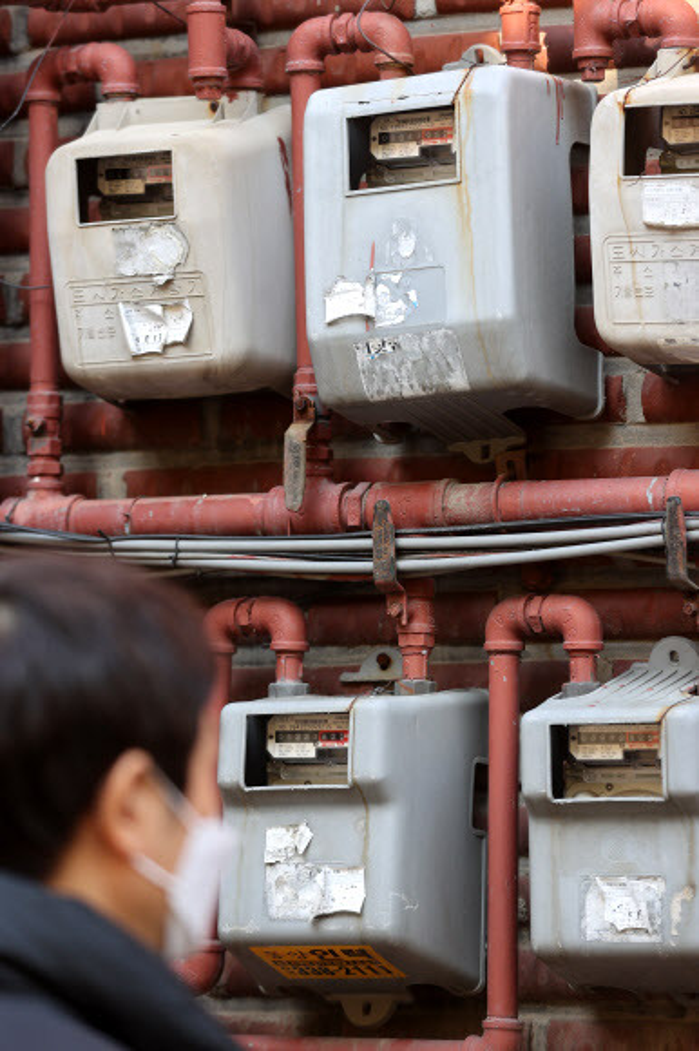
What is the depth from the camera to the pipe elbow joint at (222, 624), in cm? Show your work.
Opposite edges: (225, 600), (222, 655)
Actual span across the view ≈ 8.5 cm
Apparent span = √((225 − 222)² + (655 − 600)²) = 55 px
Focal length ≈ 3540 px
Distance from the camera = focal length × actual span / apparent span = 3540 × 8.5 / 55 = 547.1 cm
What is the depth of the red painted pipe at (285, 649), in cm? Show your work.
Opposite edges: (225, 601), (225, 704)
Actual span across the view ≈ 15.9 cm
Apparent span = 704 − 601 = 103 px
Distance from the camera = focal length × actual span / apparent span = 3540 × 15.9 / 103 = 546.5 cm
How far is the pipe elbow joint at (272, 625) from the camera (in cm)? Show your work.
Opposite edges: (243, 626), (306, 626)
Actual span across the view ≈ 9.6 cm
Apparent span = 306 − 243 = 63 px
Distance from the camera = focal length × actual span / apparent span = 3540 × 9.6 / 63 = 539.4 cm
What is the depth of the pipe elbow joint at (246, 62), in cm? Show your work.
Opposite edges: (241, 30), (244, 90)
Actual span across the view ≈ 9.6 cm
Apparent span = √((244 − 241)² + (90 − 30)²) = 60 px
Distance from the camera = focal length × actual span / apparent span = 3540 × 9.6 / 60 = 566.4 cm
